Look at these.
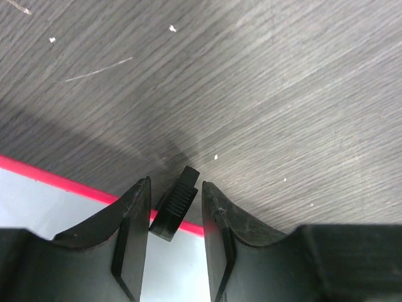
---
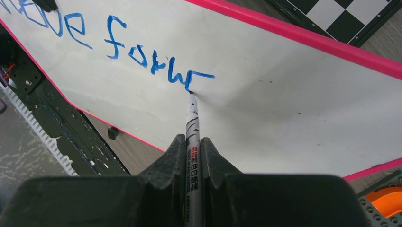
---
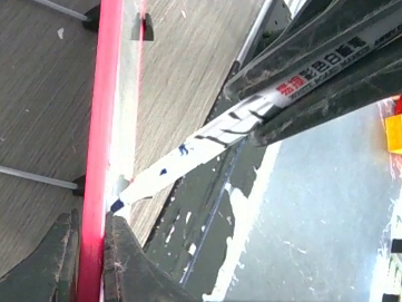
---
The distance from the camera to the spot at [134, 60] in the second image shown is 20 cm.
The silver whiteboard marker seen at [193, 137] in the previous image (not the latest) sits 13 cm from the camera.
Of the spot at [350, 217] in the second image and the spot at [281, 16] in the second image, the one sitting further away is the spot at [281, 16] in the second image.
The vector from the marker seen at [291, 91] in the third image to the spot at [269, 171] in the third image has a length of 50 cm.
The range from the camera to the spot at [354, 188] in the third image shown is 86 cm.
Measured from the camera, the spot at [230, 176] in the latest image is 59 cm away.
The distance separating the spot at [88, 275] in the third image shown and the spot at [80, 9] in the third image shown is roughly 39 cm.
